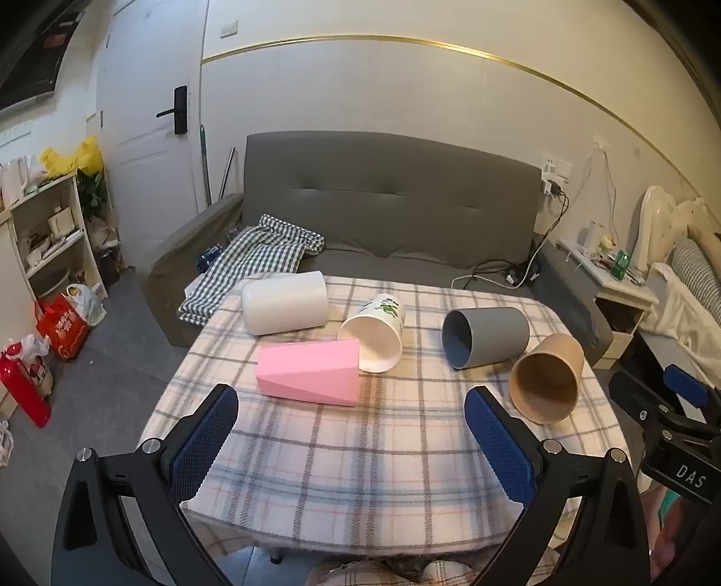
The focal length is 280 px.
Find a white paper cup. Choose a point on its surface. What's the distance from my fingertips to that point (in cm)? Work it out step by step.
Where the fingertips would meet: at (350, 381), depth ≈ 13.1 cm
White paper cup: at (376, 326), depth ≈ 28.1 cm
Ahead = object depth − fingertip depth = 28.1 − 13.1 = 15.0 cm
Right of the fingertips ≈ 2.7 cm
Down from the fingertips ≈ -1.7 cm
Distance = √(ahead² + right² + down²) = √(15.0² + 2.7² + (-1.7)²) = 15.3 cm
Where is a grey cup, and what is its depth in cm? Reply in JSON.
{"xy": [476, 336], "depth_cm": 27.3}
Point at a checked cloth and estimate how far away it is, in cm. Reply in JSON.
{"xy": [269, 255], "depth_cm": 81.5}
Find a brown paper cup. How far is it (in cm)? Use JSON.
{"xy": [544, 381], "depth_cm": 28.9}
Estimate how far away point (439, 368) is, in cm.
31.2
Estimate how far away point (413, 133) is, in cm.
86.0
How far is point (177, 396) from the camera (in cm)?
24.9
